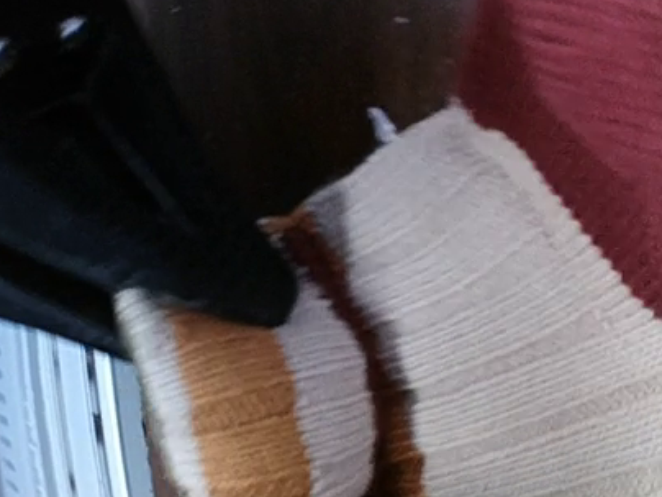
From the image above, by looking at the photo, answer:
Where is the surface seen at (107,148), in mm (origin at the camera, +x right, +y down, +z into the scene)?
(-34, -15, 80)

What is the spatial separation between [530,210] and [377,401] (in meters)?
0.043

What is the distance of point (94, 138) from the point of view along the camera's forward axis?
8.0cm

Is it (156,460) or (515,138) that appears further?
(156,460)

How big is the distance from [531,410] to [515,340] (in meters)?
0.012

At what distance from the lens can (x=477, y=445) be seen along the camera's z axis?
8.7 centimetres

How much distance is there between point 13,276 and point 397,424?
69 mm

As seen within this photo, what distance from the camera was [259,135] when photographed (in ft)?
0.392

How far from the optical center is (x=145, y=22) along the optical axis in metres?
0.151

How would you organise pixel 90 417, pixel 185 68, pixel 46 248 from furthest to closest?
1. pixel 90 417
2. pixel 185 68
3. pixel 46 248

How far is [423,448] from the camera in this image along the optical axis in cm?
9.3

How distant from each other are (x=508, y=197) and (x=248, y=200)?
60 mm

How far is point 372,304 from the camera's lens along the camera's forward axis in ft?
0.327

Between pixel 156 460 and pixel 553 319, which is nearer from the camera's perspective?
pixel 553 319

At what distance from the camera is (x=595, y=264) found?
7.6 cm

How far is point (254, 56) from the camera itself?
121mm

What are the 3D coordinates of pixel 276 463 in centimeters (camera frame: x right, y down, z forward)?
(-0.7, 3.0, 7.4)

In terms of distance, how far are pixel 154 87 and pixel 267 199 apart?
0.036m

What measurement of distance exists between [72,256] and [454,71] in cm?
6.8

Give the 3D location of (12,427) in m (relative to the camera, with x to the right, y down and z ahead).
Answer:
(-0.139, 0.081, 0.210)

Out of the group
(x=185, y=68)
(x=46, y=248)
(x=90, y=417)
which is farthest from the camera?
(x=90, y=417)

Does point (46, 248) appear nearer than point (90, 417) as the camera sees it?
Yes

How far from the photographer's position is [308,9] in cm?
11.1
